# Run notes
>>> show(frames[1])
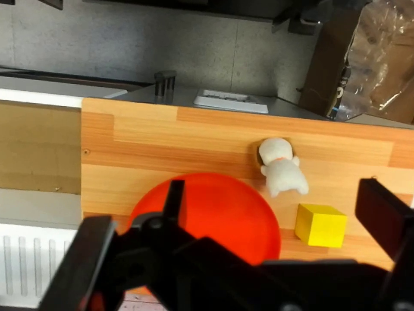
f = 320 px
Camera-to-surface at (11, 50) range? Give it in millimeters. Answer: 932
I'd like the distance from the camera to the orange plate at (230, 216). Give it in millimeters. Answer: 387
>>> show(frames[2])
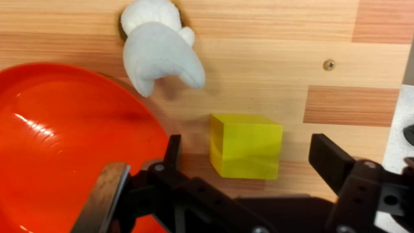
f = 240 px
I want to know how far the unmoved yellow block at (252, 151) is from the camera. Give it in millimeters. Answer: 159
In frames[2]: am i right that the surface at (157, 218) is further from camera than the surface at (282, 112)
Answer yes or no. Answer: No
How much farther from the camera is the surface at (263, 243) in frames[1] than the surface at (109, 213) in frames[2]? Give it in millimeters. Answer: 307
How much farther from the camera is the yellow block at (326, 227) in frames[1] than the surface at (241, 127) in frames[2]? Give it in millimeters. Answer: 205
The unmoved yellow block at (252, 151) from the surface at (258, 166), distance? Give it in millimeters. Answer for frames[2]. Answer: 12
